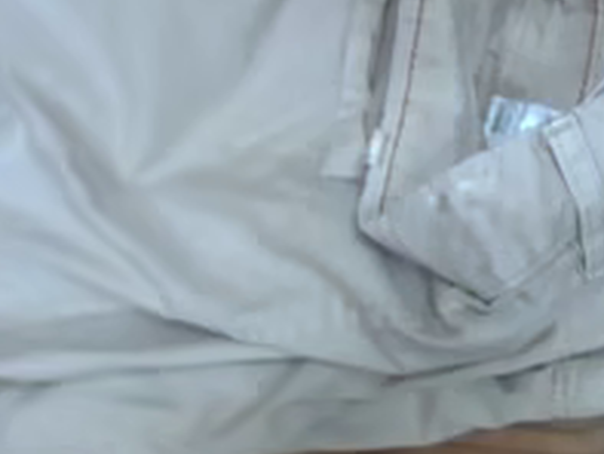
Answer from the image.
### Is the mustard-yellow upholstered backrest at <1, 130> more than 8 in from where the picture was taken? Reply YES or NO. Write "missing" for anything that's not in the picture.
missing

